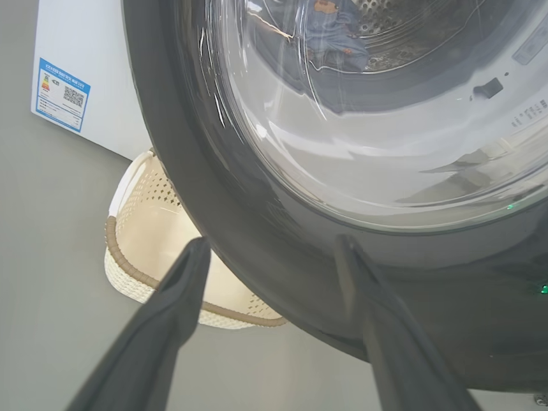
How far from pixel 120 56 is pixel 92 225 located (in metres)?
0.25

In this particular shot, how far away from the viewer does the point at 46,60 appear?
39.1 centimetres

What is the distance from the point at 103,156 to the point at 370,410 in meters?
0.66

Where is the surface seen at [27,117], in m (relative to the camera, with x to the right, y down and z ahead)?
(-0.381, -0.137, 0.475)

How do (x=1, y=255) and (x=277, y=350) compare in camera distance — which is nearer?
(x=1, y=255)

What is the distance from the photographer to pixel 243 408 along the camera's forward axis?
465 mm

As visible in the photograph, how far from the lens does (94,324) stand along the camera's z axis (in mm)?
412

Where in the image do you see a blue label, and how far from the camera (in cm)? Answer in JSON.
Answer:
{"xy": [61, 94], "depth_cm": 43.5}

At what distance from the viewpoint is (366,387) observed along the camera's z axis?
1.999 feet

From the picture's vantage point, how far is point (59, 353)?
37.8 cm

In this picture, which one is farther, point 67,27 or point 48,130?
point 48,130

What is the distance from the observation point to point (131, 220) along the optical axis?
1.664 ft

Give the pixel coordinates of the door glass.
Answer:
[335,30]

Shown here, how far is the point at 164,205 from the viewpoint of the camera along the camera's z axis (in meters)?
0.55

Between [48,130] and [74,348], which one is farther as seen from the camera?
[48,130]

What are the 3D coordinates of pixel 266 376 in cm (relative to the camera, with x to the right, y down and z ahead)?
(-1.0, 27.2, 51.0)

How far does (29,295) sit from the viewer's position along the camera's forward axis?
387mm

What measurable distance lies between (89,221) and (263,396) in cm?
37.1
